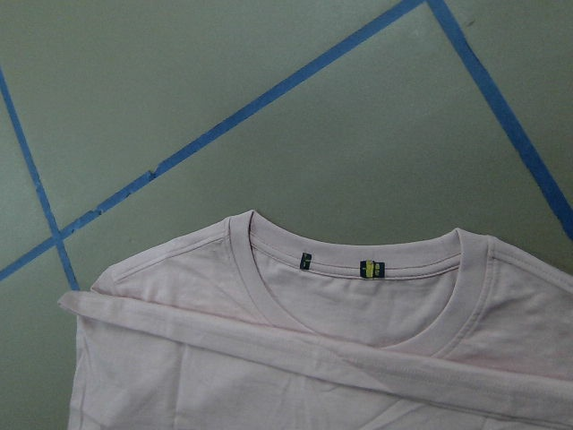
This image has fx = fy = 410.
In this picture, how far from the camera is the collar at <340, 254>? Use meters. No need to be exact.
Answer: The camera is 0.30 meters from the collar at <340, 254>.
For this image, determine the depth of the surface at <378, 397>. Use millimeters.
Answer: It's about 291 millimeters away.
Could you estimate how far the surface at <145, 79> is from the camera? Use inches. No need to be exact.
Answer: That's 15 inches.
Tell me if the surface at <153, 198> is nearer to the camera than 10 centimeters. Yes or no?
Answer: no
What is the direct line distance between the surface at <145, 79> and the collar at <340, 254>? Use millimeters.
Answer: 237 millimeters or so.
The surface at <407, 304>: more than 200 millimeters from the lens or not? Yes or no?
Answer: yes
